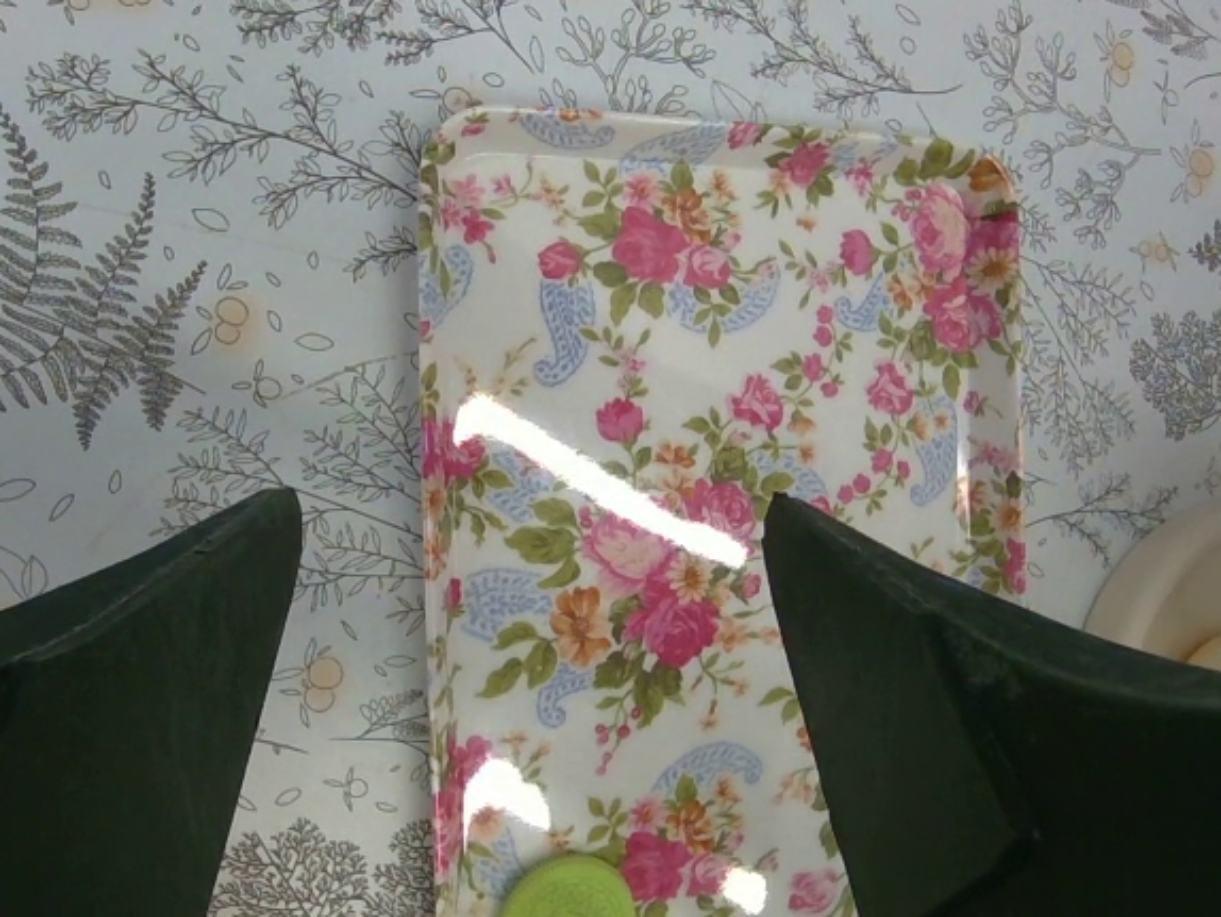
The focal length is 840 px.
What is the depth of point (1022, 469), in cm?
29.4
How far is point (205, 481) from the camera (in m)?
0.238
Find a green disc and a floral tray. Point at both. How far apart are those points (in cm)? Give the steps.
Green disc: pixel (569, 886), depth ≈ 25.7 cm
Floral tray: pixel (688, 322), depth ≈ 27.4 cm
Gap across the image ≈ 18.1 cm
Depth gap = 27.4 − 25.7 = 1.7 cm
Straight-line distance = √(gap across the image² + depth gap²) = √(18.1² + 1.7²) = 18.2 cm
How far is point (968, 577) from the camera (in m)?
0.306
